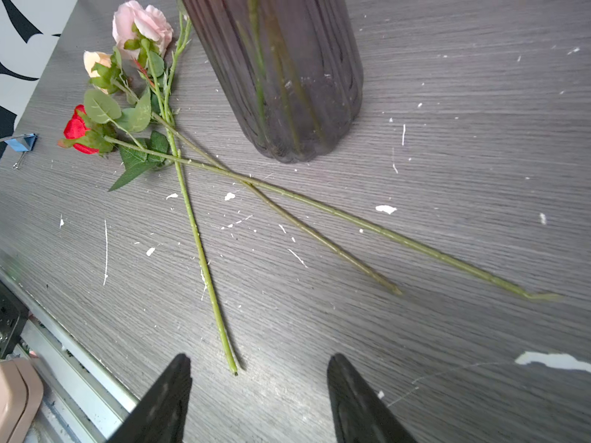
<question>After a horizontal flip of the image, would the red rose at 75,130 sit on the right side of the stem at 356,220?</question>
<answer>yes</answer>
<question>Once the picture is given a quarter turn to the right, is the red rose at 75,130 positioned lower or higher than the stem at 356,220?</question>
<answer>higher</answer>
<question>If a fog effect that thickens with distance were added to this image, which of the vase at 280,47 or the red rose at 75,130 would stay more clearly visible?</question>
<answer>the vase</answer>
